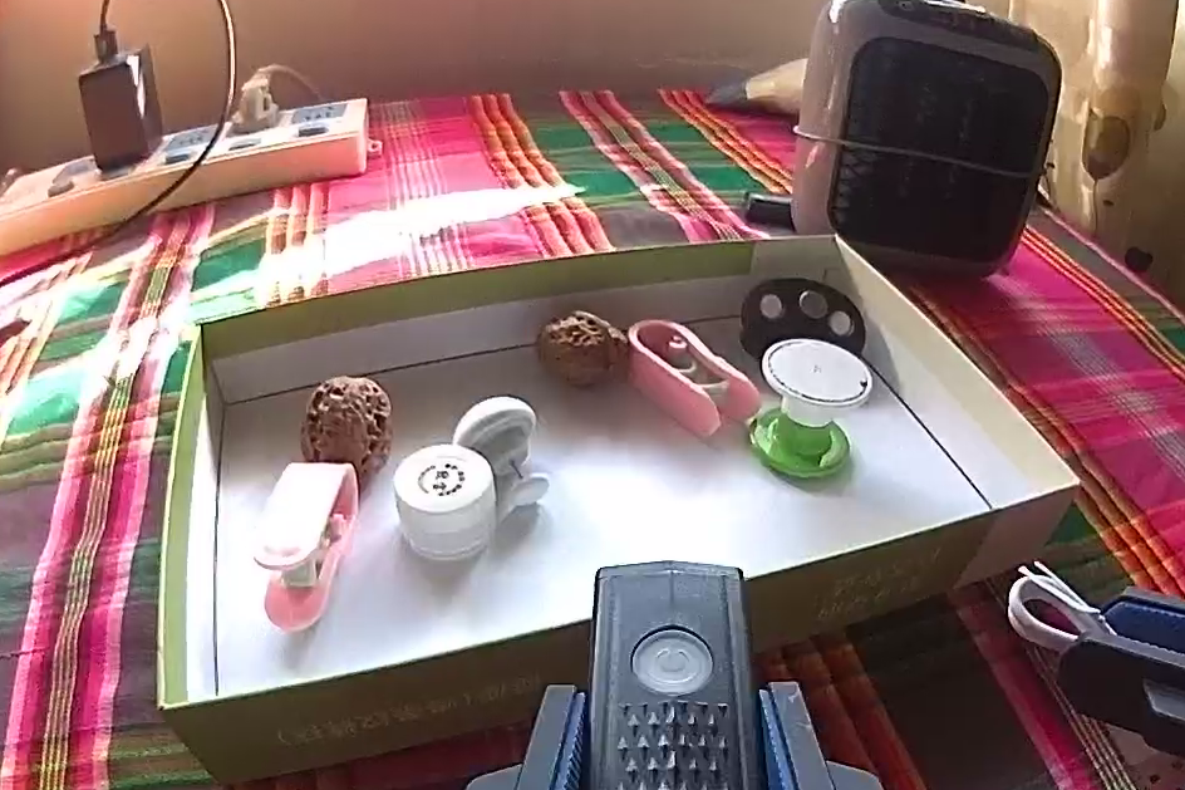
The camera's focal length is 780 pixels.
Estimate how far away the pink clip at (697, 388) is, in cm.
26.6
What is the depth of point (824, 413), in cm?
23.0
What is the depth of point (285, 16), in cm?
44.8
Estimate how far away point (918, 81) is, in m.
0.28
